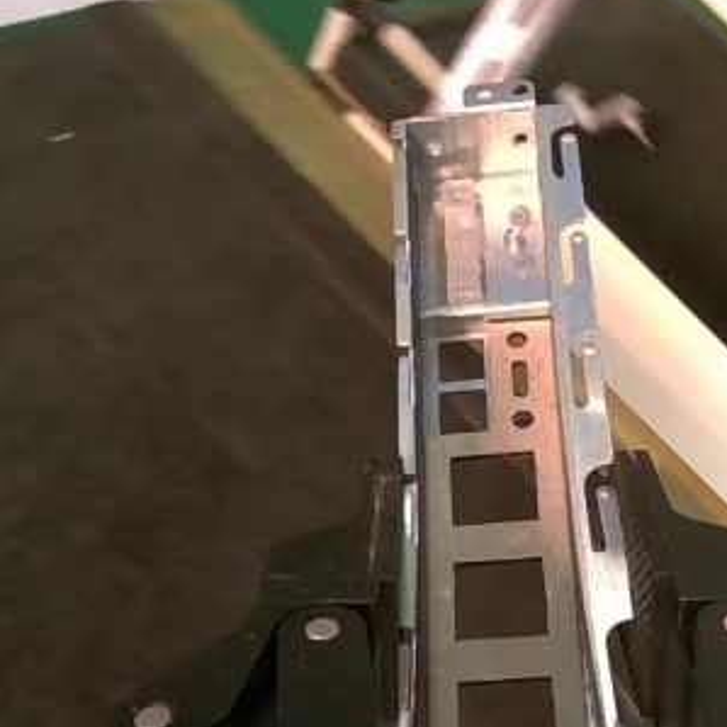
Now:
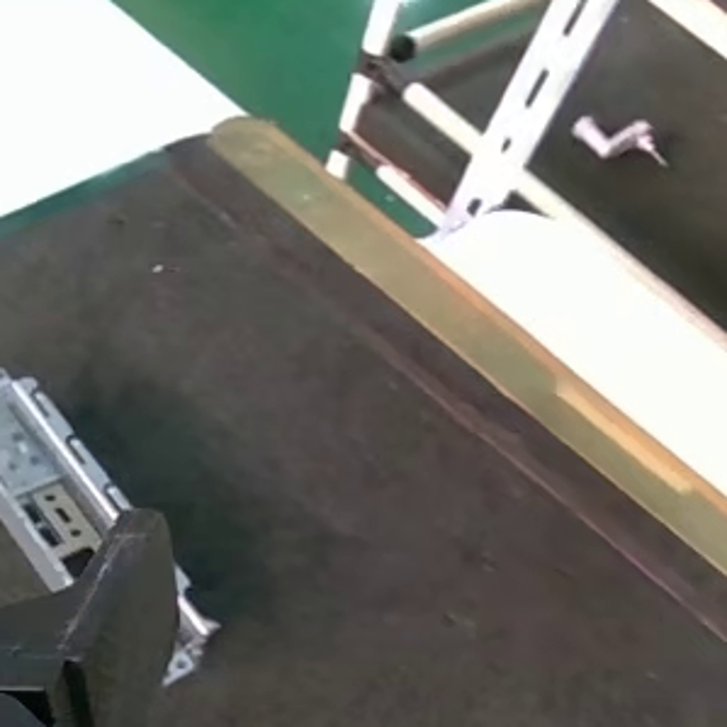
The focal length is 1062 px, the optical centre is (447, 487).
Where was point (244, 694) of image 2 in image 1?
[99, 645]
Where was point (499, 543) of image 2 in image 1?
hidden
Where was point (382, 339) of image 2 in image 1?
[322, 252]
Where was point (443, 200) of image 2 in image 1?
hidden
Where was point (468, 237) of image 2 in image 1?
hidden
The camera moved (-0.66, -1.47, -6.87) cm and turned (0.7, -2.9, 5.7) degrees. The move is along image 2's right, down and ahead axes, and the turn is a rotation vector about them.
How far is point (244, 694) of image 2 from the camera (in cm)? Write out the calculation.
In image 1: (99, 645)
Lens distortion: small
Corrected for the turn = (99, 645) rotated by (-0.7, 2.9, -5.7) degrees = (175, 687)
Shift in x = 175 - 244 = -69 px
Pixels from centre = 175 - 447 = -272 px
Depth = (focal length * move right - pixels from centre * move ahead) / shift = (1062 * (-0.66) - (-272) * (-6.87)) / (-69) = (-700.92 - 1868.64) / (-69) = -2569.56 / (-69) = 37.2 cm
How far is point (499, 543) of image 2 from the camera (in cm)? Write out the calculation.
In image 1: hidden, so can't triangulate
Depth by eye ~ 45.4 cm
